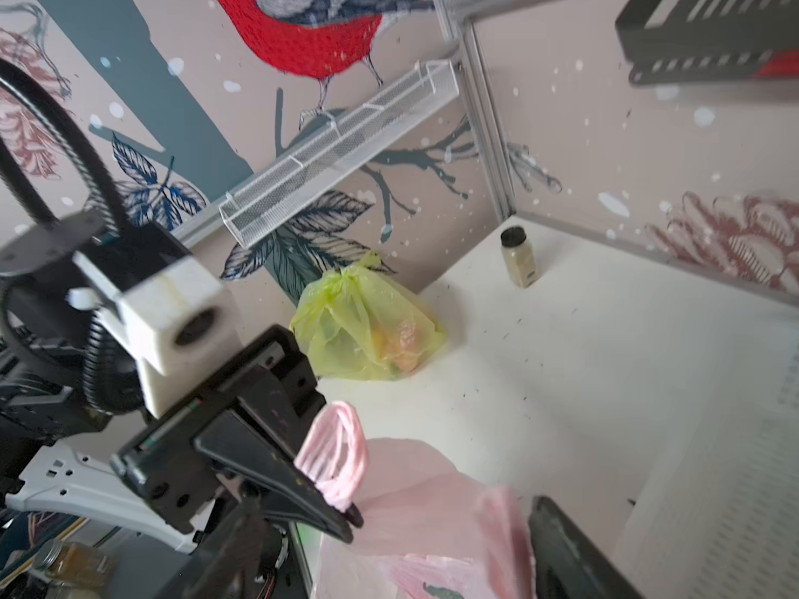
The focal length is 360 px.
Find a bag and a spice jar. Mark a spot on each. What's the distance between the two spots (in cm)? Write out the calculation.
Bag: pixel (367, 332), depth ≈ 63.5 cm
Spice jar: pixel (73, 563), depth ≈ 62.5 cm
Offset across the image ≈ 62.9 cm
Depth offset = 63.5 - 62.5 = 1.0 cm
Total distance = √(offset across the image² + depth offset²) = √(62.9² + 1.0²) = 62.9 cm
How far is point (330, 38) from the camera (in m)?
0.612
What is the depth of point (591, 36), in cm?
53.4
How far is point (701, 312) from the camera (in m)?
0.516
